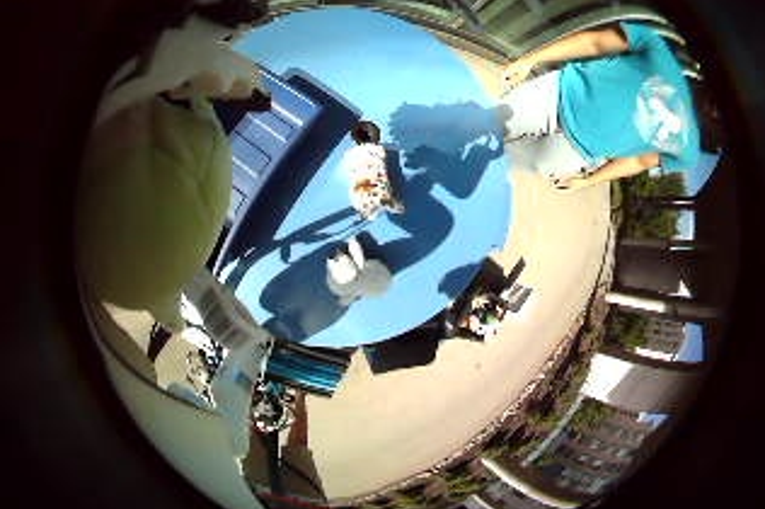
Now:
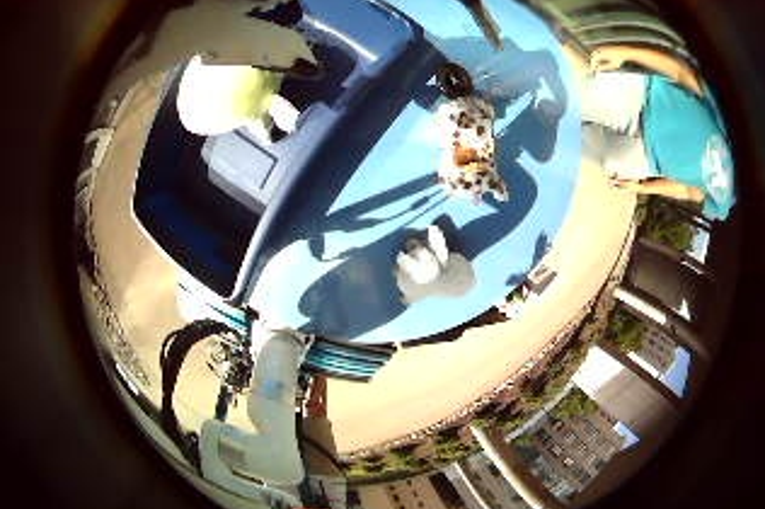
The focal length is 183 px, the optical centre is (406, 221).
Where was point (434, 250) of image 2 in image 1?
[352, 256]
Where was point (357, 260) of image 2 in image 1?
[294, 267]
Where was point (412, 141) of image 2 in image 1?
[333, 181]
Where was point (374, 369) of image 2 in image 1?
[335, 382]
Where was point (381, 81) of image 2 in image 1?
[310, 142]
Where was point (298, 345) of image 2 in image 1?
[260, 349]
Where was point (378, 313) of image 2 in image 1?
[322, 316]
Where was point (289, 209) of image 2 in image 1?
[252, 231]
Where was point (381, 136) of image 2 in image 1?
[311, 180]
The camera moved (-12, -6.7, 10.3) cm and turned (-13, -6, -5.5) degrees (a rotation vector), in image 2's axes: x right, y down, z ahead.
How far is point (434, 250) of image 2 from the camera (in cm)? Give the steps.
Same point in image 1: (352, 256)
Lens distortion: small
Without the rotation = (352, 256) rotated by (13, 6, 5.5) degrees = (372, 210)
Disparity in x = 372 - 434 = -62 px
Pixels from centre = 372 - 406 = -34 px
Depth = (focal length · move right - pixels from centre · move ahead) / disparity = (183 · (-12) - (-34) · 10.3) / (-62) = (-2196 - (-350.2)) / (-62) = -1845.8 / (-62) = 29.8 cm
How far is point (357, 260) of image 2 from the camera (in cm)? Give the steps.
Same point in image 1: (294, 267)
Lens distortion: too large to triangulate
Depth by eye ≈ 29.6 cm
